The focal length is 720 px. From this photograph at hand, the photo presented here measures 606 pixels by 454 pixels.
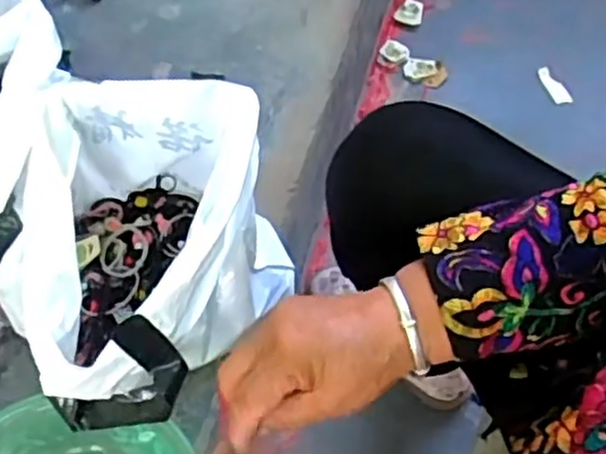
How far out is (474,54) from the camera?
1151 mm

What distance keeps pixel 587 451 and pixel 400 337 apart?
0.13m

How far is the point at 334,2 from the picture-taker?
970 mm

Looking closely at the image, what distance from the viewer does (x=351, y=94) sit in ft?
3.13

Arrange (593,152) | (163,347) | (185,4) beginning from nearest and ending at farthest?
1. (163,347)
2. (185,4)
3. (593,152)

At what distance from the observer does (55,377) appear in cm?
55.1

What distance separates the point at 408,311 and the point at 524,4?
0.95 m

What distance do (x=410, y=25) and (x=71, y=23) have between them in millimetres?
538

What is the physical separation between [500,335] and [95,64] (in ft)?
2.32

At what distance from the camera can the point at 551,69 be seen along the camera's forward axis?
1.13 meters

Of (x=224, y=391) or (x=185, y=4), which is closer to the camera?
(x=224, y=391)

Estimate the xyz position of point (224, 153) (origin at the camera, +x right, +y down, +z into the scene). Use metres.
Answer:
(-0.069, -0.064, 0.642)

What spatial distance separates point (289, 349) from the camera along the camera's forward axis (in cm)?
38.4

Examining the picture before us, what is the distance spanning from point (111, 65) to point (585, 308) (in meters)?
0.72

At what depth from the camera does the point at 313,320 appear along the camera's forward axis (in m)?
0.40

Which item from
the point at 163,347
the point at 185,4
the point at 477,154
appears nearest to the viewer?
the point at 477,154

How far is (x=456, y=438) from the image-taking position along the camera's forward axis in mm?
837

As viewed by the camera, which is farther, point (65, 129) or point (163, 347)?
point (65, 129)

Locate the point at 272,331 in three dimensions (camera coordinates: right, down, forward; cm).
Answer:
(-1.7, 5.8, 39.5)

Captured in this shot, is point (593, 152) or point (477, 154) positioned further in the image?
point (593, 152)

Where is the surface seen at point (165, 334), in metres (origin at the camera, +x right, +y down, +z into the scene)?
(-0.109, 0.087, 0.577)

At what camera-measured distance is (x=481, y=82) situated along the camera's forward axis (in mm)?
1133

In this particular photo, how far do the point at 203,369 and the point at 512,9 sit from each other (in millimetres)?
833
